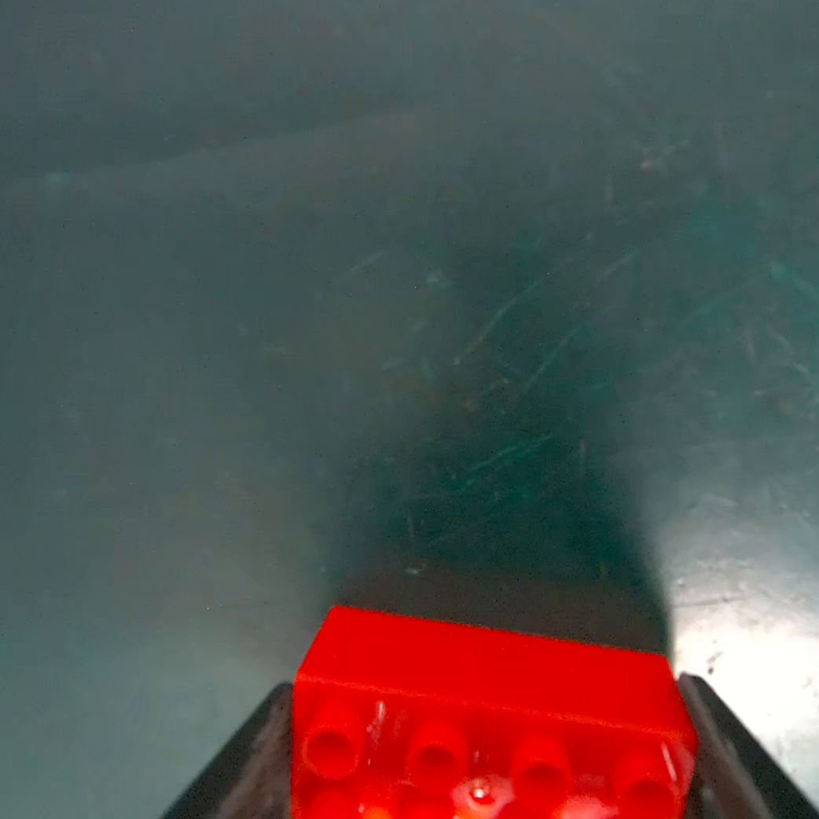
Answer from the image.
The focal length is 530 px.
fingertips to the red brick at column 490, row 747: 17 millimetres.
